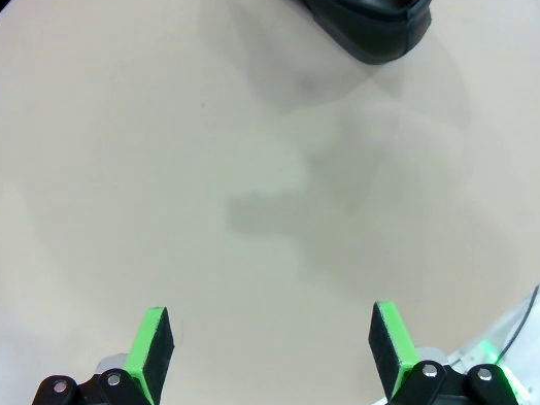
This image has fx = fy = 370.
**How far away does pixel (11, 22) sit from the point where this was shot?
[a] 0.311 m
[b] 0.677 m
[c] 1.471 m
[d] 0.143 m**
a

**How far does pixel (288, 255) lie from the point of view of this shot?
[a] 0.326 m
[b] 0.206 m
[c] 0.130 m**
a

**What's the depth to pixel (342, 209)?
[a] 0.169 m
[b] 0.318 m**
b

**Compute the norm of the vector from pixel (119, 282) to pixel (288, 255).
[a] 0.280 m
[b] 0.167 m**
b

